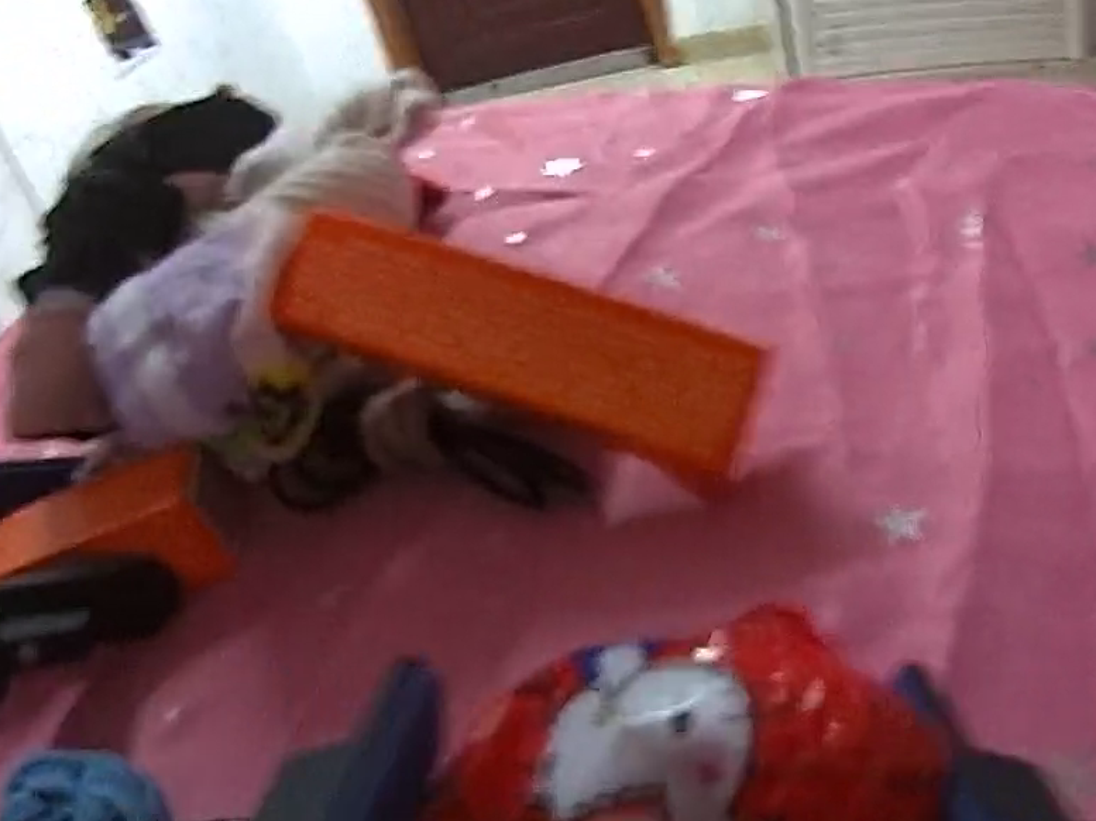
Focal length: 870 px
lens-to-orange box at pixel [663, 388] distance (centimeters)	15
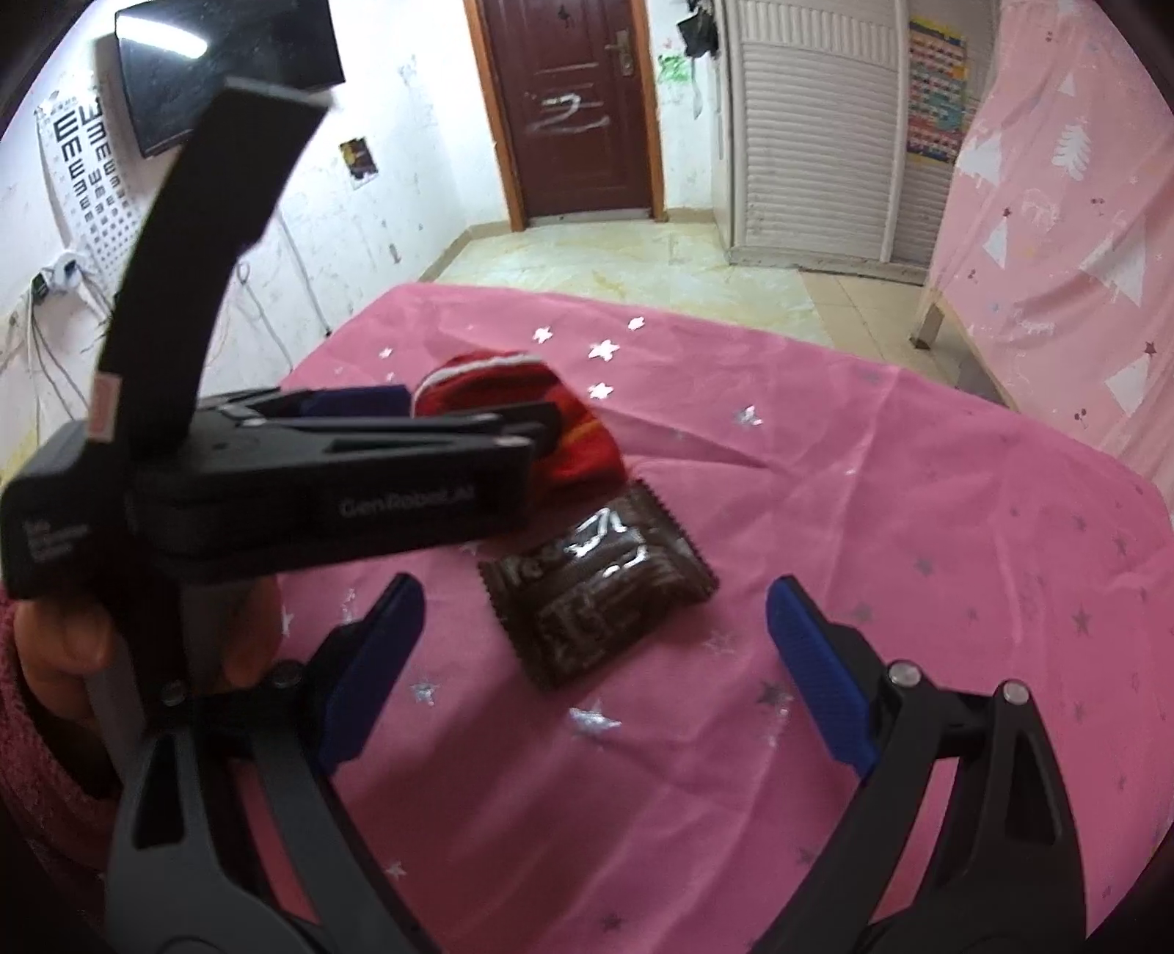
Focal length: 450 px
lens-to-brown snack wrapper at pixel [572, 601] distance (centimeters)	13
